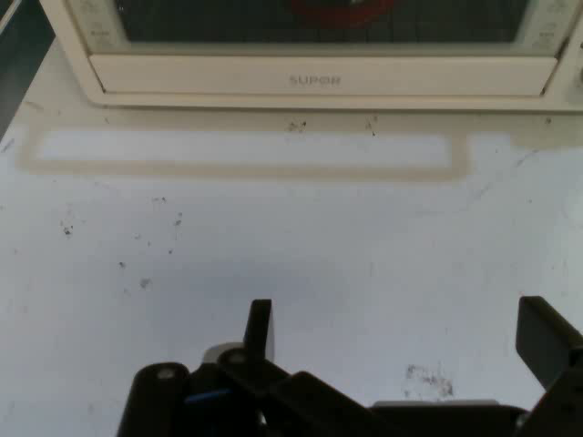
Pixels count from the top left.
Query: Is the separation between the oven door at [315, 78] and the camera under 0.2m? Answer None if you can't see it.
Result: No.
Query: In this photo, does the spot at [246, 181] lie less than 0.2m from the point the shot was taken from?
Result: No.
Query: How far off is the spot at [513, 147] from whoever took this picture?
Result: 0.440m.
